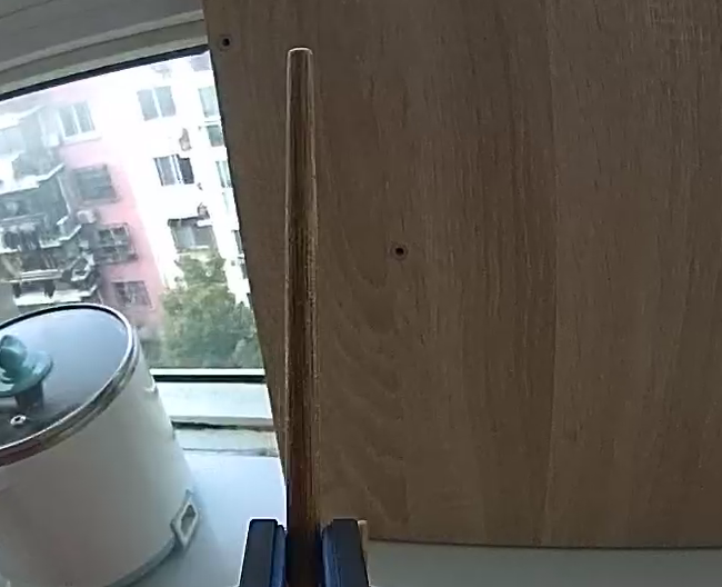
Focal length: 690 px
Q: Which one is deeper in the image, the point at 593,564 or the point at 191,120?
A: point at 191,120
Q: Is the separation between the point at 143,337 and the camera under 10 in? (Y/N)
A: N
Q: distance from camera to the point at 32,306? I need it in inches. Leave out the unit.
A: 23.5
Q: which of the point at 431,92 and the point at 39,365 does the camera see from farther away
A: point at 39,365
